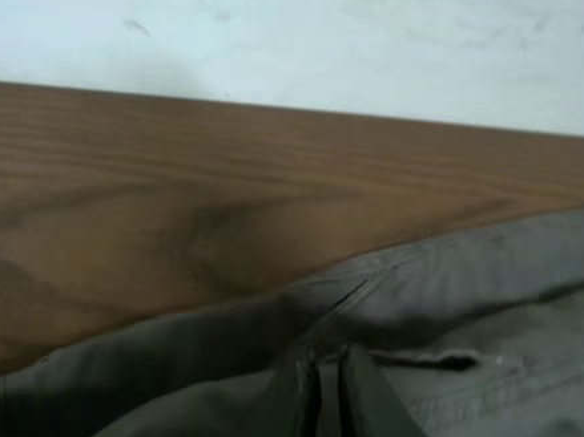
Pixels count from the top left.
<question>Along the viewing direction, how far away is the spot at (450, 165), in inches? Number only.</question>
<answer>10.8</answer>
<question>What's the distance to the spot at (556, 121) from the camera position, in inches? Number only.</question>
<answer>12.2</answer>
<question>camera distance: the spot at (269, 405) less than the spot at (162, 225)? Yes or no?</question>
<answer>yes</answer>
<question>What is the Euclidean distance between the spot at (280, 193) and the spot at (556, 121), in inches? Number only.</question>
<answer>8.9</answer>
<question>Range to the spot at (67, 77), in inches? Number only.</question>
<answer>9.7</answer>
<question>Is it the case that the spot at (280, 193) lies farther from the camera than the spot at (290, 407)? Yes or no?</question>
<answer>yes</answer>
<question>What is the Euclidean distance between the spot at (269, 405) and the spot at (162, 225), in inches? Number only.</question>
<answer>6.3</answer>
